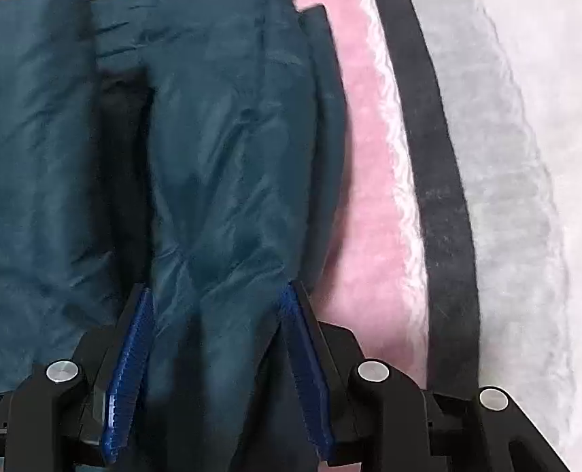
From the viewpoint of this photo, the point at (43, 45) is 16.1 centimetres away.
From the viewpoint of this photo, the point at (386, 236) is 20.9 centimetres away.
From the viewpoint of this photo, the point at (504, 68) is 21.9 centimetres away.
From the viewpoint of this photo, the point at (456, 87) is 22.4 centimetres away.
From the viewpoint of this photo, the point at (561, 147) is 19.5 centimetres away.
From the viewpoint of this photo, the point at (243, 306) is 16.9 centimetres away.
